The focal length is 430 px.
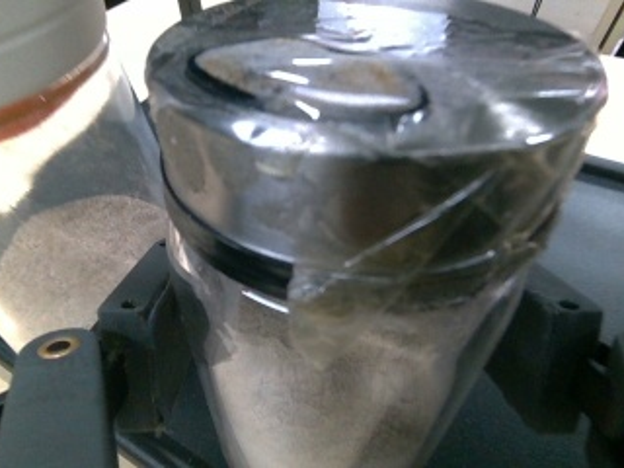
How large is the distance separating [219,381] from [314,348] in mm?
24

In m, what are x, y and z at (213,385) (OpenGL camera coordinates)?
(-0.019, -0.028, -0.079)

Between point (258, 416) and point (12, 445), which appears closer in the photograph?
point (12, 445)

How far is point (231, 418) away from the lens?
0.264ft

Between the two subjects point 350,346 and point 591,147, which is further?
point 591,147

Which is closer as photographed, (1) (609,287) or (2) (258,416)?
(2) (258,416)

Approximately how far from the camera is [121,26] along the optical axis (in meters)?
0.507

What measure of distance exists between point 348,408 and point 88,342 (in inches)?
1.66

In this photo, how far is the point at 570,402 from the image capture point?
7.6cm

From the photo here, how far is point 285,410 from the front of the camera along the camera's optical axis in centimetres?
7.1

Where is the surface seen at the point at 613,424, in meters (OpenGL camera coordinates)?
(0.045, -0.029, -0.066)

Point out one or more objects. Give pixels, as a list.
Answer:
- metal-lidded jar (365, 223)

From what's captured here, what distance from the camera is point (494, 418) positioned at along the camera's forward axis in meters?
0.194

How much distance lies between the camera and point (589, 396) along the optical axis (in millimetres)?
71

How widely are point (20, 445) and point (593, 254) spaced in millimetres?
282

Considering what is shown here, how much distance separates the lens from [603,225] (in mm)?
269

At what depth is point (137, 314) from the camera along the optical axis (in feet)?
0.222
